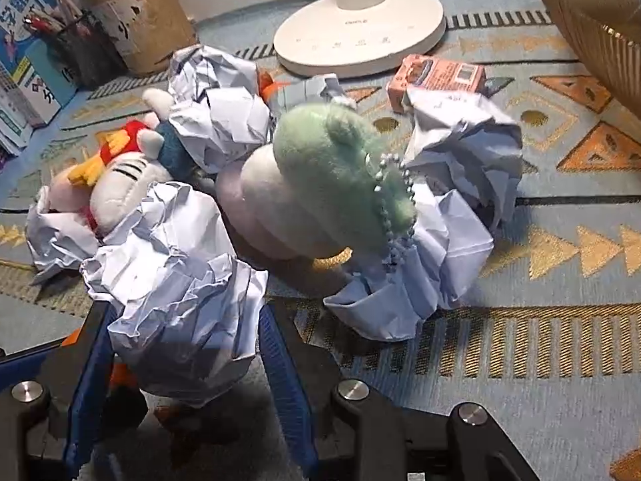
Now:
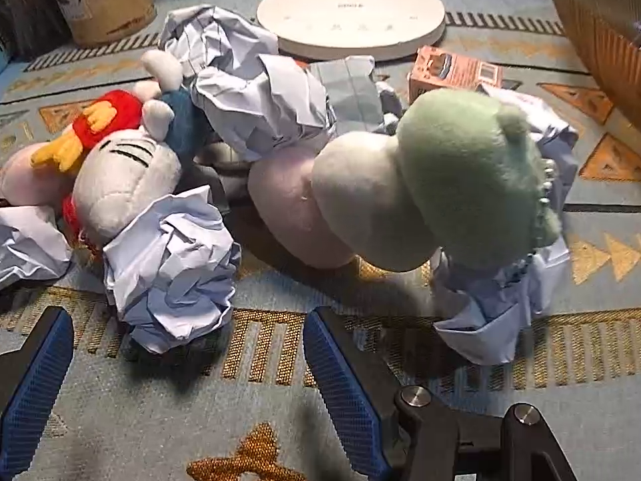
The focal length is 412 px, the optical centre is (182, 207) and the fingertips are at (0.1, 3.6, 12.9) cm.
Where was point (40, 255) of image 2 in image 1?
[76, 250]
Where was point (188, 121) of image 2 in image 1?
[176, 143]
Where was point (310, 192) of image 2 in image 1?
[247, 195]
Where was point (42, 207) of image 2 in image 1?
[79, 213]
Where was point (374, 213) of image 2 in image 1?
[277, 211]
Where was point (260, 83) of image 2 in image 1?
[208, 114]
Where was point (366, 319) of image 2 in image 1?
[309, 302]
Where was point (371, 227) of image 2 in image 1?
[282, 222]
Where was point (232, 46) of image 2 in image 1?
[218, 78]
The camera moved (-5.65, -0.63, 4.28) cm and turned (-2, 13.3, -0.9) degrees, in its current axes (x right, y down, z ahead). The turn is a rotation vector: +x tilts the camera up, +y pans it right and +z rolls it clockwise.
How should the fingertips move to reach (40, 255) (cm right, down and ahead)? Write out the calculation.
In image 1: (76, 250)
Lens distortion: small
Corrected for the turn = (76, 250) rotated by (2, -13.3, 0.9) degrees = (-35, 236)
Parallax in x = -35 - 40 = -75 px
Pixels from centre = -35 - 182 = -217 px
Depth = (focal length × move right - pixels from centre × move ahead) / parallax = (412 × (-5.65) - (-217) × 4.28) / (-75) = (-2327.8 - (-928.76)) / (-75) = -1399.04 / (-75) = 18.7 cm
Right of the camera ≈ -6.8 cm
Down from the camera ≈ 2.3 cm
From the fingertips = (right, down, depth) - fingertips = (-6.8, 2.3, 18.7) - (0.1, 3.6, 12.9) = (-6.9, -1.3, 5.8) cm
Between the fingers? no
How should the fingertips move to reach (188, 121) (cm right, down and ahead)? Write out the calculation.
In image 1: (176, 143)
Lens distortion: small
Corrected for the turn = (176, 143) rotated by (2, -13.3, 0.9) degrees = (79, 125)
Parallax in x = 79 - 188 = -109 px
Pixels from centre = 79 - 182 = -103 px
Depth = (focal length × move right - pixels from centre × move ahead) / parallax = (412 × (-5.65) - (-103) × 4.28) / (-109) = (-2327.8 - (-440.84)) / (-109) = -1886.96 / (-109) = 17.3 cm
Right of the camera = (x - centre x) × depth / focal length = (188 - 182) × 17.3 / 412 = 0.3 cm
Down from the camera = (y - centre y) × depth / focal length = (121 - 207) × 17.3 / 412 = -3.6 cm
From the fingertips = (right, down, depth) - fingertips = (0.3, -3.6, 17.3) - (0.1, 3.6, 12.9) = (0.2, -7.2, 4.4) cm
Between the fingers? no
